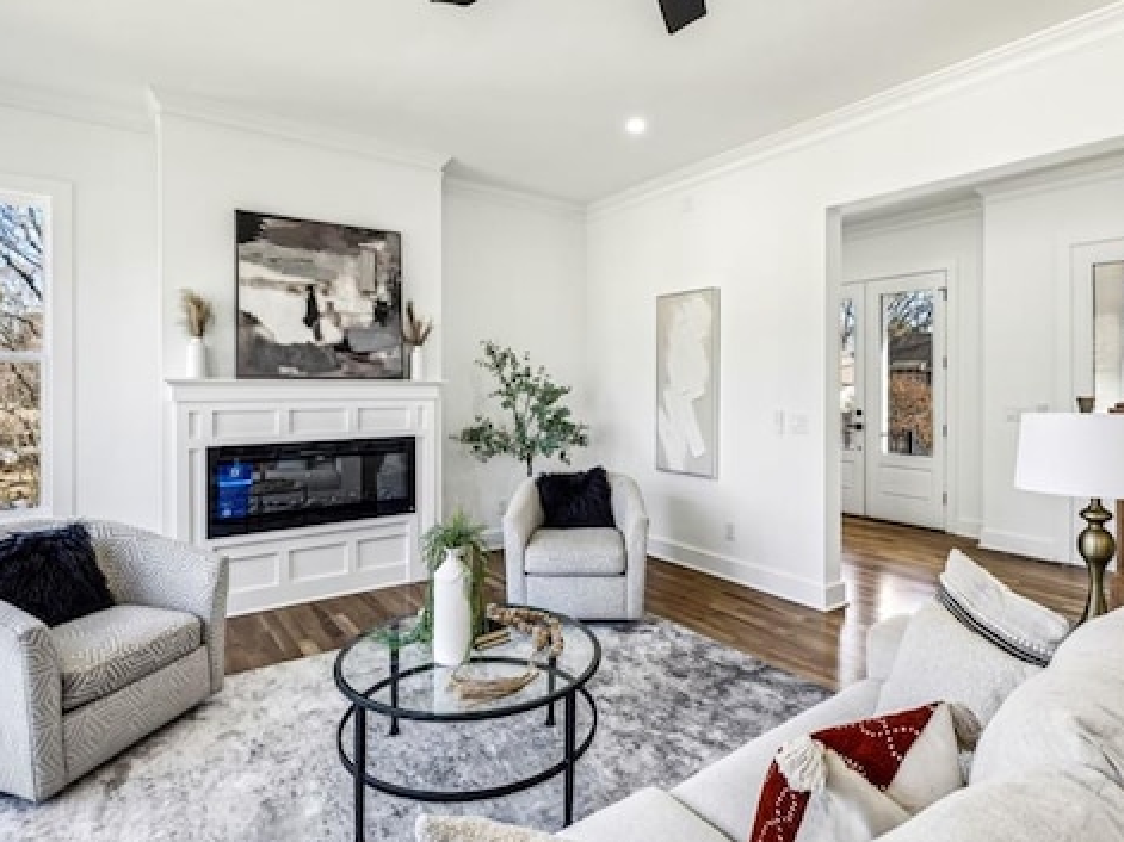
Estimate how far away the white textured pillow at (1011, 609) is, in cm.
152.6
